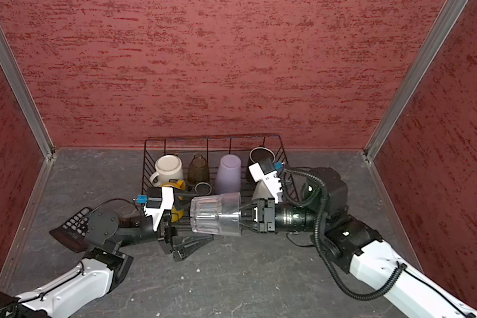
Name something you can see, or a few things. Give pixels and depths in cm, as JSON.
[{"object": "olive green glass cup", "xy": [198, 169], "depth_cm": 105.4}, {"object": "white mug red inside", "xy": [168, 168], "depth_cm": 104.6}]
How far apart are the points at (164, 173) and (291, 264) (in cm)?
45.7
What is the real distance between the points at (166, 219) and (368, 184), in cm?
82.7
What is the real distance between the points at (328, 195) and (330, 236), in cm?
7.3
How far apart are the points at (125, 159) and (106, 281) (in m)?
0.665
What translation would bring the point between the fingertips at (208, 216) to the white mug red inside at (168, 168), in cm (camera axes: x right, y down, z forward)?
-11.1, -11.1, 37.2
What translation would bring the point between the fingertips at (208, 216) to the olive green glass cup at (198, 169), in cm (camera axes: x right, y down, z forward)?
-1.7, -10.9, 38.0
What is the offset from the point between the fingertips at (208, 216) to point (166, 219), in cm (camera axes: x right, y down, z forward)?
-8.4, 0.5, -1.0
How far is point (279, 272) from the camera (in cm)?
94.4
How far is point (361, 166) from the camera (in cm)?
120.5
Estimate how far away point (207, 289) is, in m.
0.908
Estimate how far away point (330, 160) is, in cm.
122.7
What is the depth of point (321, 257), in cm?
56.9
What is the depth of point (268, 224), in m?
0.613
